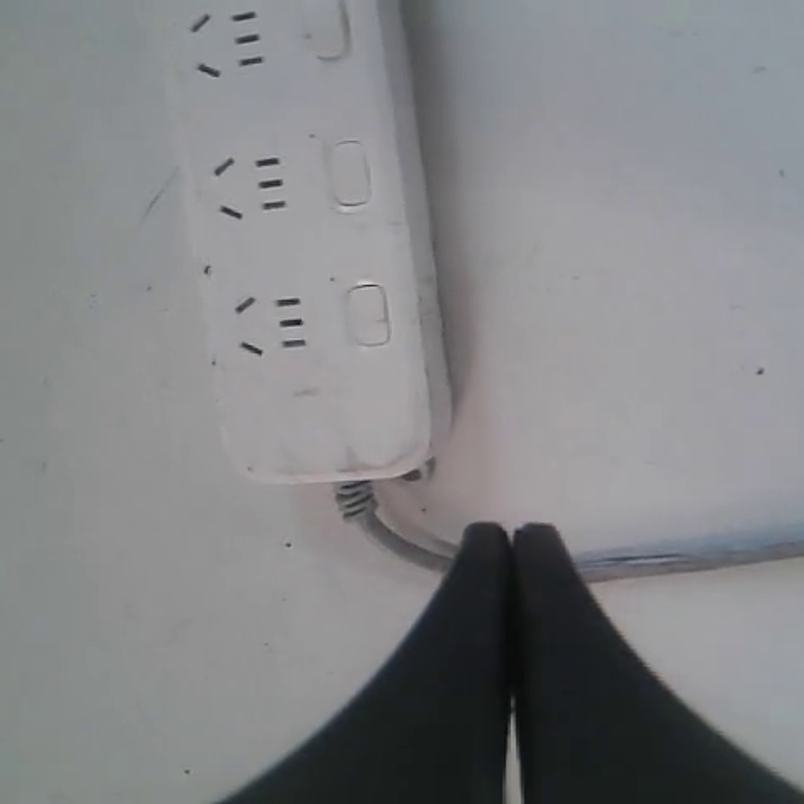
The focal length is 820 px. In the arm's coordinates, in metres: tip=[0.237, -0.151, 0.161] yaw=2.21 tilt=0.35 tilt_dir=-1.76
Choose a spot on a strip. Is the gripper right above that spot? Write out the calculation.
Strip: pixel (310, 252)
Where the gripper would land: (612, 425)
Error right in the picture ≈ -0.086 m
Error up in the picture ≈ 0.052 m
Picture right, in the arm's axes = (cos(yaw), sin(yaw)) = (cos(2.21), sin(2.21)) = (-0.597, 0.803)
Picture up, in the arm's axes = (-sin(yaw), cos(yaw)) = (-0.803, -0.597)
Move = error right * picture right + error up * picture up = -0.086 * (-0.597, 0.803) + 0.052 * (-0.803, -0.597) = (0.010, -0.100) m
Target = tip + move = (0.237, -0.151) + (0.010, -0.100) = (0.247, -0.251) m
Length of the move = sqrt(0.010^2 + (-0.100)^2) = 0.100 m
Lined up (within 0.02 m)? 0.100 >= 0.02, so no
